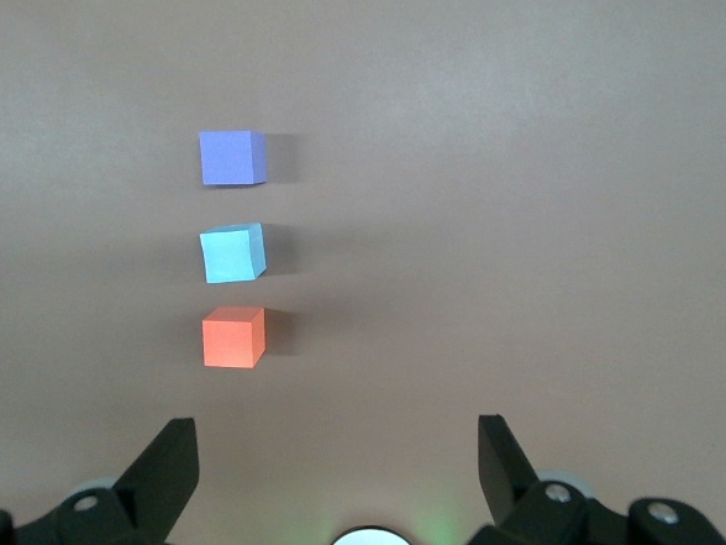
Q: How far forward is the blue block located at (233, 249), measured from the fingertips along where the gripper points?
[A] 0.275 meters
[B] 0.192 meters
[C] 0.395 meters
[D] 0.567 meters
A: C
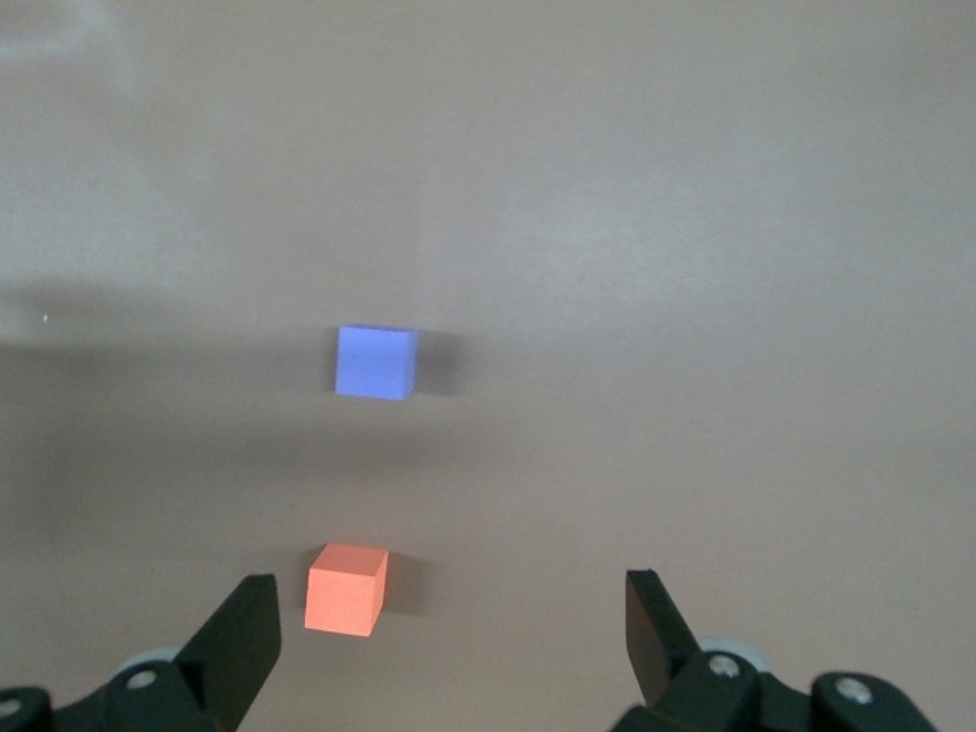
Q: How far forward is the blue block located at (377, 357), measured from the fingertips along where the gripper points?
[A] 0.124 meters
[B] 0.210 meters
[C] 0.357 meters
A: C
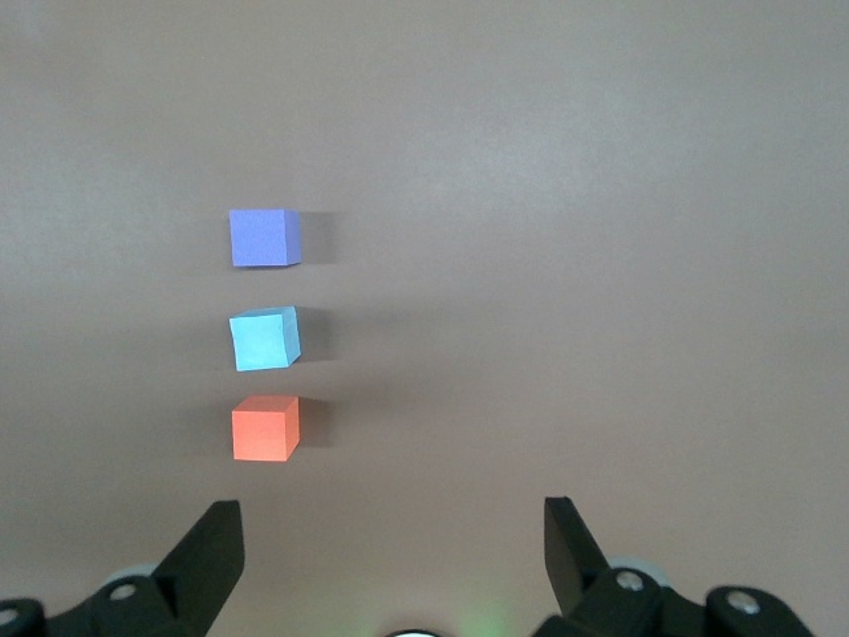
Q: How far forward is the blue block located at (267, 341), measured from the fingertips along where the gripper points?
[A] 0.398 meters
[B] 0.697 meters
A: A
